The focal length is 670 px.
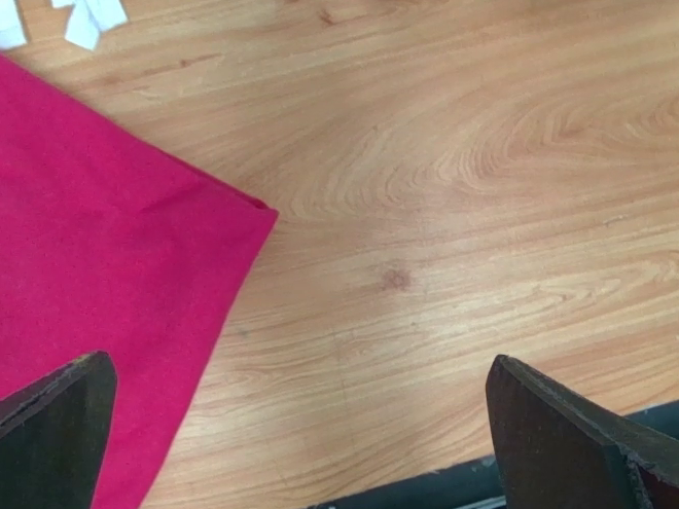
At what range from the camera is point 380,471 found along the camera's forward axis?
38.1 cm

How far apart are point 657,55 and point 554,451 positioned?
0.34 metres

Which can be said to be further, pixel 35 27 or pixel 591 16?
pixel 591 16

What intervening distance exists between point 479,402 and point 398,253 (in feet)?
0.33

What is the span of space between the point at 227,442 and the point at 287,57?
0.21m

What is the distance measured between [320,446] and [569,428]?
285 millimetres

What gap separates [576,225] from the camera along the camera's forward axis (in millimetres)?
388

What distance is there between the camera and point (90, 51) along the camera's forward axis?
33.1 centimetres

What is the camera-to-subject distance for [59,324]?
1.067ft

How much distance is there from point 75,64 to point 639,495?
0.32 metres

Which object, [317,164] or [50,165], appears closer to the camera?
[50,165]

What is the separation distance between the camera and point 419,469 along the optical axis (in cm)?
38.5

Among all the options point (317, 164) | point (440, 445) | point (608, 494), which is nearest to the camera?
point (608, 494)

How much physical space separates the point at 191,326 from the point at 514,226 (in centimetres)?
18.6

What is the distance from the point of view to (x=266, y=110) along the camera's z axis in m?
0.35

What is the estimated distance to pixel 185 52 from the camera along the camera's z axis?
33.9 cm

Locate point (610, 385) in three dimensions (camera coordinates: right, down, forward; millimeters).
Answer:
(161, 78, 402)

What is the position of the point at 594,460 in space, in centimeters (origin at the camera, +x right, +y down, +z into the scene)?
(3.6, 2.9, 9.5)

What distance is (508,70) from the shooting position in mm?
372

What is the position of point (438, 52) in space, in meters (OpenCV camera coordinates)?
(0.052, -0.107, 0.364)

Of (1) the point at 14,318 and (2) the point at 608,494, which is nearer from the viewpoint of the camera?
(2) the point at 608,494

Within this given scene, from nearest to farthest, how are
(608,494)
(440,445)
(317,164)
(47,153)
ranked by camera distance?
(608,494), (47,153), (317,164), (440,445)

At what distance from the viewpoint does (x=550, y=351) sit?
39.3 cm
